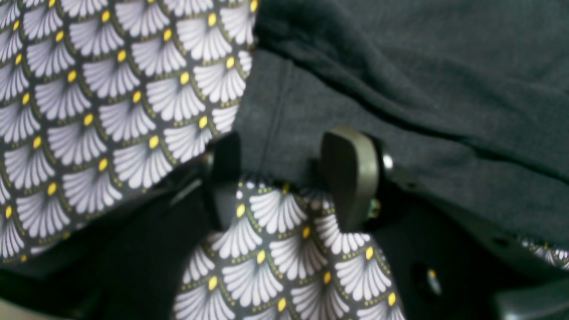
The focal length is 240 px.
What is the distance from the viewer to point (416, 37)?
0.519ft

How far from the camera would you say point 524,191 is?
0.15 m

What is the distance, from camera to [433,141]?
0.483ft

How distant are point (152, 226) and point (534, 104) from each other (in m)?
0.23

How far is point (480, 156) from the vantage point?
5.89 inches

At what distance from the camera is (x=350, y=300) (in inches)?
5.14

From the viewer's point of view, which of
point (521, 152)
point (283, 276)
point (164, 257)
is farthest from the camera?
point (521, 152)

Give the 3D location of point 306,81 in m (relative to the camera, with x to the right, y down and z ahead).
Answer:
(0.011, -0.049, 0.146)

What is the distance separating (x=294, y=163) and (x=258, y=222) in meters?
0.04

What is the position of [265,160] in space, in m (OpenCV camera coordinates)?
(-0.013, -0.001, 0.137)

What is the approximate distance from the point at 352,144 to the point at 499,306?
0.184ft

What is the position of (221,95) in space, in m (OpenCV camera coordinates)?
(-0.040, -0.039, 0.141)

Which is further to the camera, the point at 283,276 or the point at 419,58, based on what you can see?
the point at 419,58

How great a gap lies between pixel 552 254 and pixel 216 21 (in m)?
0.25

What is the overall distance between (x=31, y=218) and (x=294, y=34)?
17.1cm

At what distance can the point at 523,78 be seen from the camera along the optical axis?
16.1 cm

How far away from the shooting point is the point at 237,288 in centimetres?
12.7

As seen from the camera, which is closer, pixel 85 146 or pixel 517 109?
pixel 85 146

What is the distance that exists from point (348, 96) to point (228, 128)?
0.07 m

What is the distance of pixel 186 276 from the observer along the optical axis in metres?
0.13

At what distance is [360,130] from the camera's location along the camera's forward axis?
0.14 metres

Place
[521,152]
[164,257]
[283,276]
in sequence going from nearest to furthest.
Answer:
1. [164,257]
2. [283,276]
3. [521,152]

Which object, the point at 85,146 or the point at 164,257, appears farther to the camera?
the point at 85,146
